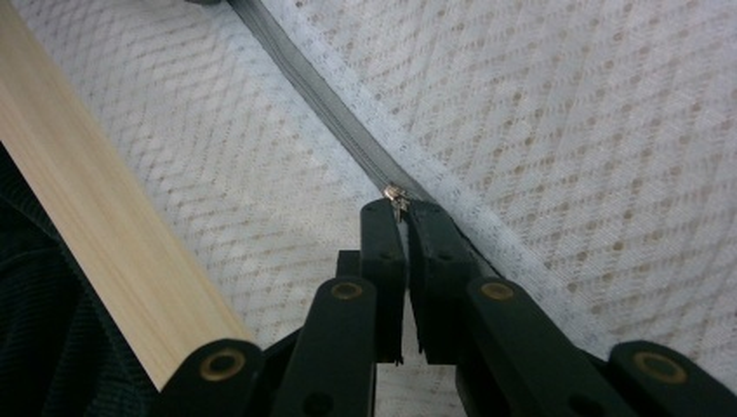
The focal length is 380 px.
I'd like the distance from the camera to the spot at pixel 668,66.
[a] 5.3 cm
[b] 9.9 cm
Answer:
b
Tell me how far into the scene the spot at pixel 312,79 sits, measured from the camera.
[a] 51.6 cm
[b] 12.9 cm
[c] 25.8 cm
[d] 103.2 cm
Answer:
b
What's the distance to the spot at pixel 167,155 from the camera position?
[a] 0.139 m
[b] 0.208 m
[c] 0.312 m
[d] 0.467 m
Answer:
a
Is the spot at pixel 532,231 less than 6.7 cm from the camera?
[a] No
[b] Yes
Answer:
a
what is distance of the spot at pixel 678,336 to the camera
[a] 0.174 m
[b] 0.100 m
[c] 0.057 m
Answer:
b
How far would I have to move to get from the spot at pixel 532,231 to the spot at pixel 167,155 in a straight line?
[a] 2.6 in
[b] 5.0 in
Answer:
b
